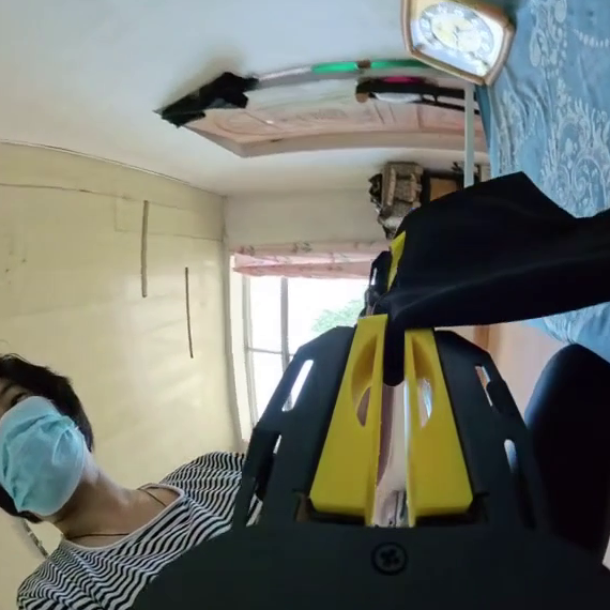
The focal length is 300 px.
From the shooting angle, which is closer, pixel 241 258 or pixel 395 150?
pixel 395 150

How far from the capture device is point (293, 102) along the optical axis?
74.63 inches

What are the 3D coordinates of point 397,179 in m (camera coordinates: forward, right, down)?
(2.785, 0.862, -1.274)

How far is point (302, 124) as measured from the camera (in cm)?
239.7

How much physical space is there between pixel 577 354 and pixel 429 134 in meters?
2.583

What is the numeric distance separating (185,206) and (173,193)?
0.265m

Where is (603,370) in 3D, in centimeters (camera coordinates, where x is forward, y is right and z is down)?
(32.2, 48.4, 10.5)

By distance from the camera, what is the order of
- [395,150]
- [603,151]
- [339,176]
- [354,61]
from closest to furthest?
[603,151], [354,61], [395,150], [339,176]

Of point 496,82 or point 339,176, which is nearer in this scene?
point 496,82

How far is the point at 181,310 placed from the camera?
4234 millimetres

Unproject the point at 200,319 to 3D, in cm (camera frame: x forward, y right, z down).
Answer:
(461.2, -161.2, 19.9)

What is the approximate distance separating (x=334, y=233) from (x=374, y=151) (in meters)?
1.582

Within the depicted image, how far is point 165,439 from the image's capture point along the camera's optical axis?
12.807 feet

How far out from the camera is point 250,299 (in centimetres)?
513.2

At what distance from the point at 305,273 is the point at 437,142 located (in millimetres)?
2546

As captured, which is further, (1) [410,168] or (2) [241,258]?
(2) [241,258]

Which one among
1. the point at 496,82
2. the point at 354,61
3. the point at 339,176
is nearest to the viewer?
the point at 496,82

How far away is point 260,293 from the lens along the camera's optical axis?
5034 millimetres

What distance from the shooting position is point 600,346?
0.321m

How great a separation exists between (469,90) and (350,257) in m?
2.965

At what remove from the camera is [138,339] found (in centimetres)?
360.0

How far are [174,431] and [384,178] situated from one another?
14.040 feet

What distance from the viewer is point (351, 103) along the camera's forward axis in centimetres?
185.3
